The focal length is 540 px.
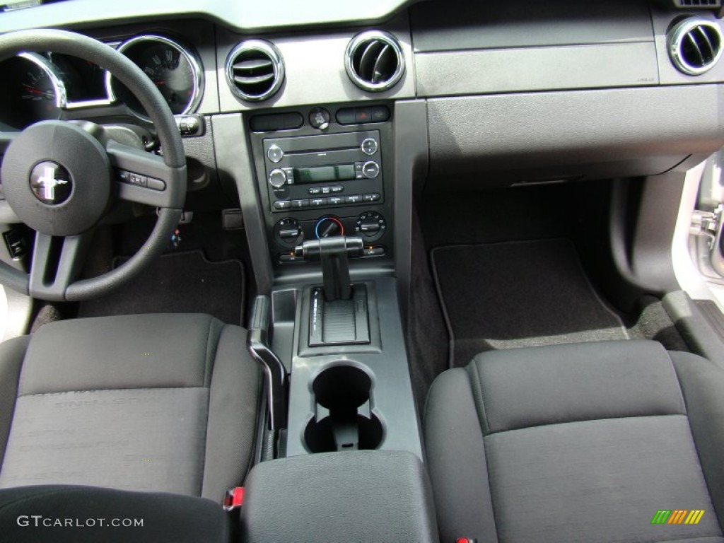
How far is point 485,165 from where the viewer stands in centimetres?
146

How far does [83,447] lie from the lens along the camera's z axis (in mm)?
1107

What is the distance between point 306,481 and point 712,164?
5.79 ft

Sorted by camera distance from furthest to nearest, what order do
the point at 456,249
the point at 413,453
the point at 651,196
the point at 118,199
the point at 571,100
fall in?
the point at 456,249, the point at 651,196, the point at 571,100, the point at 118,199, the point at 413,453

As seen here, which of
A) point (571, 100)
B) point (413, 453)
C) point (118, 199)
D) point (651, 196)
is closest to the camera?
point (413, 453)

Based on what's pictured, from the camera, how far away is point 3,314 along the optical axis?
1.78 metres

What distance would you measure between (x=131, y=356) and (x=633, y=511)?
109cm

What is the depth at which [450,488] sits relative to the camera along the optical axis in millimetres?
1050

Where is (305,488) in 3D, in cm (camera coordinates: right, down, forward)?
(-9, 33, 82)

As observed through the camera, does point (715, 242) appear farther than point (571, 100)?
Yes

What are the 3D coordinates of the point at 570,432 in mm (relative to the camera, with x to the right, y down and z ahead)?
(431, 332, 1112)

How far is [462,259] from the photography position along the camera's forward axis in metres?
2.12

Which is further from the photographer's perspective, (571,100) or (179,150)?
(571,100)

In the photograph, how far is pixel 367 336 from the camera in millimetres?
1233

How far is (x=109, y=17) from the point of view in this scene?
3.98 feet

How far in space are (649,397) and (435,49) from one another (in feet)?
3.06

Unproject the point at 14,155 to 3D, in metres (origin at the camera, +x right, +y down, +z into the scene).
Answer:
(-0.67, -0.22, 1.05)

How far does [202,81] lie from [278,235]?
0.42 metres

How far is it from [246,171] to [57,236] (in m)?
0.45

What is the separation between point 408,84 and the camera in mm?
1303

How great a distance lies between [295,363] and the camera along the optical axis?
120 centimetres

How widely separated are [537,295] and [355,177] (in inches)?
37.9

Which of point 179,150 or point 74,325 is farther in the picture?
point 74,325
